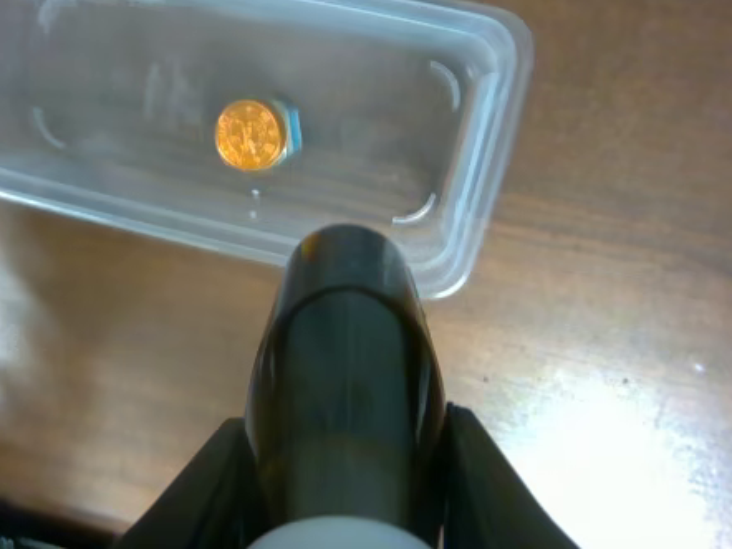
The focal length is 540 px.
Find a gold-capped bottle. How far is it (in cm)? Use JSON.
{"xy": [254, 133], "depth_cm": 30.1}
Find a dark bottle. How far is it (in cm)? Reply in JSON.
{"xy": [341, 351], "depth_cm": 9.5}
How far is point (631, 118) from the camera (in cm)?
31.7
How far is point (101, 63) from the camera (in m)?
0.363
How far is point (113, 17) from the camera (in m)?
0.355
